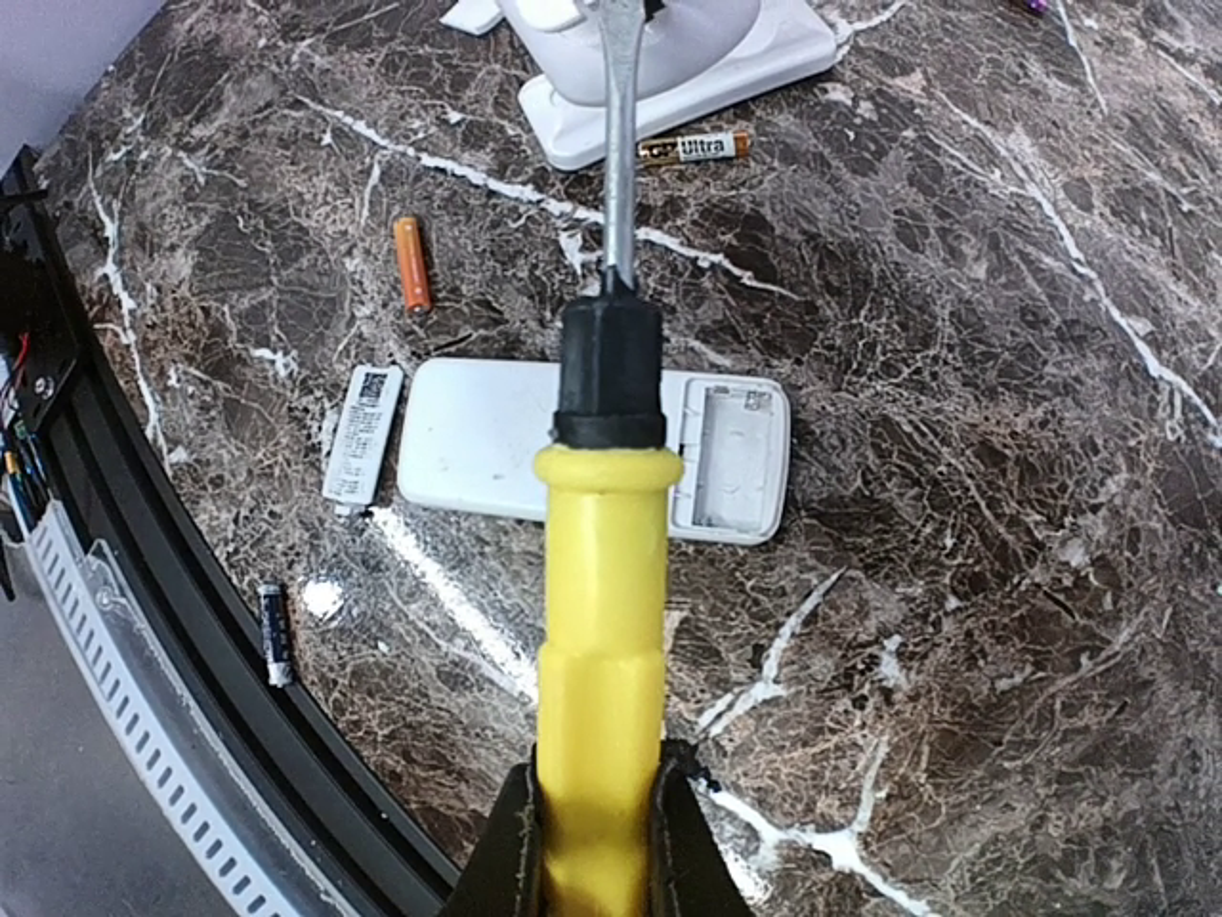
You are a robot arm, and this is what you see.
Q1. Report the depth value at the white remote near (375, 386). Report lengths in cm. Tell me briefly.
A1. The white remote near (375, 386) appears at a camera distance of 24.9 centimetres.

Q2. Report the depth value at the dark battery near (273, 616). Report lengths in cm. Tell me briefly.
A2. The dark battery near (273, 616) appears at a camera distance of 24.0 centimetres.

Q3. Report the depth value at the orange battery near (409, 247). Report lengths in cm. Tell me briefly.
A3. The orange battery near (409, 247) appears at a camera distance of 24.9 centimetres.

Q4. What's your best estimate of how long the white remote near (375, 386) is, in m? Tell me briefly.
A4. At full length, the white remote near (375, 386) measures close to 0.059 metres.

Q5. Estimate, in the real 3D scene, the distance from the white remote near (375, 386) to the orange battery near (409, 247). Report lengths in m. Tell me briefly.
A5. Straight-line distance, the white remote near (375, 386) to the orange battery near (409, 247): 0.058 metres.

